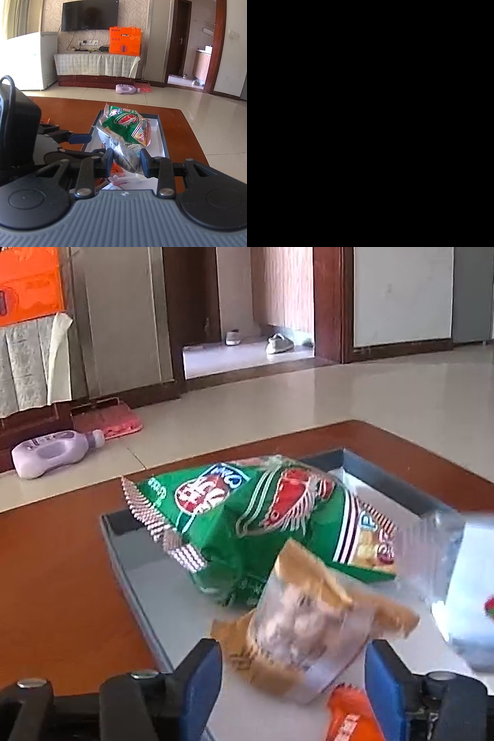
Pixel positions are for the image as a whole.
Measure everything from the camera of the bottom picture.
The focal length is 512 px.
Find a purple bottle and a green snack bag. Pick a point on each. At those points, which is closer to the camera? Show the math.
Purple bottle: at (54, 450), depth ≈ 150.5 cm
Green snack bag: at (254, 520), depth ≈ 22.2 cm
Comparison: 22.2 < 150.5
Closer: green snack bag
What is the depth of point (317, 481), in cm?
24.0
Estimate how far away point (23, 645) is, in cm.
24.0
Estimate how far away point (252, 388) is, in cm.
224.6
